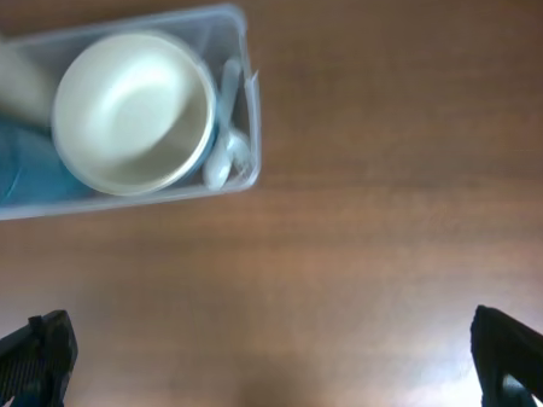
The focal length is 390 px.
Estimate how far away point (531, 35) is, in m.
0.461
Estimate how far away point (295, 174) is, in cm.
47.2
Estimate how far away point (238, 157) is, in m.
0.473
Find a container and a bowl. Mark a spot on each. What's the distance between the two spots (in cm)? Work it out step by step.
Container: at (209, 27), depth ≈ 43.0 cm
Bowl: at (134, 111), depth ≈ 46.6 cm
Gap across the image ≈ 12.8 cm
Depth gap = 46.6 - 43.0 = 3.6 cm
Total distance = √(gap across the image² + depth gap²) = √(12.8² + 3.6²) = 13.3 cm
